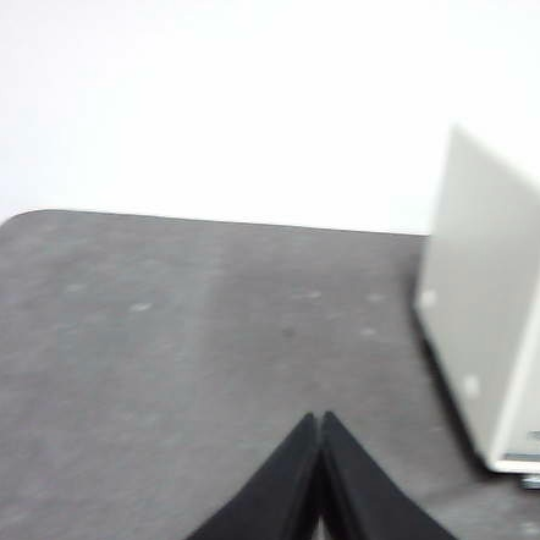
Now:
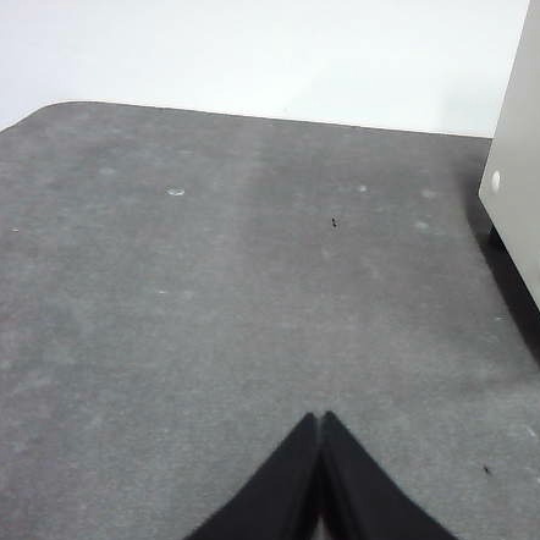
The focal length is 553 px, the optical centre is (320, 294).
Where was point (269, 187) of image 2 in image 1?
[228, 297]
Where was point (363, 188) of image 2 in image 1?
[314, 295]
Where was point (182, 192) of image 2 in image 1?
[146, 306]
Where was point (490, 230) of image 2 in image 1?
[428, 339]
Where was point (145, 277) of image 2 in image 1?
[113, 402]
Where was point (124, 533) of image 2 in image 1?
out of view
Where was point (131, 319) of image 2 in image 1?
[100, 448]
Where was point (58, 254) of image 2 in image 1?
[29, 381]
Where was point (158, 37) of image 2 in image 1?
[123, 153]
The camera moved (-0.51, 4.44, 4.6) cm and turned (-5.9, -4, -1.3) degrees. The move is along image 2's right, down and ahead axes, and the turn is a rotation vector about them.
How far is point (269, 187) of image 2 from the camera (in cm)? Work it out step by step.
Same point in image 1: (228, 297)
Lens distortion: small
Corrected for the turn = (228, 297) rotated by (5.9, 4, 1.3) degrees = (268, 238)
Disparity in y = 238 - 187 = 51 px
Pixels from centre = 238 - 294 = -56 px
Depth = (focal length × move down - pixels from centre × move ahead) / disparity = (553 × 4.44 - (-56) × 4.6) / 51 = (2455.32 - (-257.6)) / 51 = 2712.92 / 51 = 53.2 cm
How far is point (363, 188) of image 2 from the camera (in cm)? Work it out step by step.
Same point in image 1: (314, 295)
Lens distortion: small
Corrected for the turn = (314, 295) rotated by (5.9, 4, 1.3) degrees = (353, 238)
Disparity in y = 238 - 188 = 50 px
Pixels from centre = 238 - 294 = -56 px
Depth = (focal length × move down - pixels from centre × move ahead) / disparity = (553 × 4.44 - (-56) × 4.6) / 50 = (2455.32 - (-257.6)) / 50 = 2712.92 / 50 = 54.3 cm
